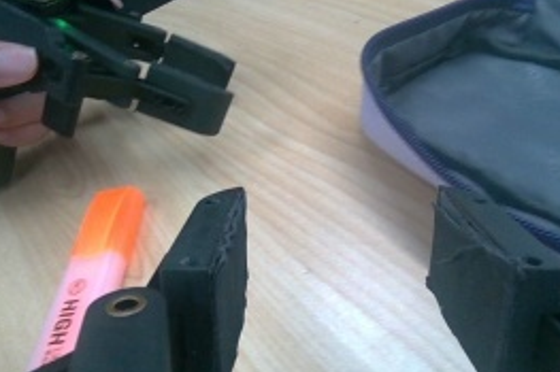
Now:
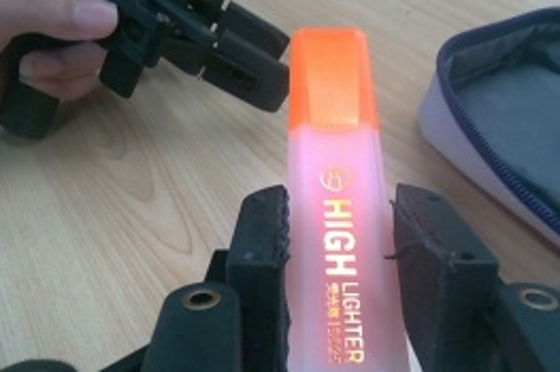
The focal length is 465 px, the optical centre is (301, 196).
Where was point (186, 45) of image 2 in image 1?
[110, 79]
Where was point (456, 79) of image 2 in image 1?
[394, 76]
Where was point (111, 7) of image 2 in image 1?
[29, 51]
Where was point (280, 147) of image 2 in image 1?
[230, 166]
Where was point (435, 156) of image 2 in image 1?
[382, 154]
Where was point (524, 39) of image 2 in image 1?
[460, 28]
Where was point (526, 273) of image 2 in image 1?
hidden
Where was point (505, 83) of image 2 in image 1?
[447, 74]
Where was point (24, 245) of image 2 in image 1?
out of view
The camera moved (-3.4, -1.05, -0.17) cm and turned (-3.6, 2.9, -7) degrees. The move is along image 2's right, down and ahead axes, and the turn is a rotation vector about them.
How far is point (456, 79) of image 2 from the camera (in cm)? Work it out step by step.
Match in image 1: (394, 76)
Lens distortion: small
Without the rotation = (394, 76) rotated by (3.6, -2.9, 7) degrees = (387, 57)
Parallax in x = 387 - 456 = -69 px
Pixels from centre = 387 - 301 = 86 px
Depth = (focal length · move right - pixels from centre · move ahead) / parallax = (465 · (-3.4) - 86 · (-0.17)) / (-69) = (-1581 - (-14.62)) / (-69) = -1566.38 / (-69) = 22.7 cm
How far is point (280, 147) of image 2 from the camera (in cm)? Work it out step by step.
Match in image 1: (230, 166)
Lens distortion: small
Without the rotation = (230, 166) rotated by (3.6, -2.9, 7) degrees = (211, 126)
Parallax in x = 211 - 280 = -69 px
Pixels from centre = 211 - 301 = -90 px
Depth = (focal length · move right - pixels from centre · move ahead) / parallax = (465 · (-3.4) - (-90) · (-0.17)) / (-69) = (-1581 - 15.3) / (-69) = -1596.3 / (-69) = 23.1 cm
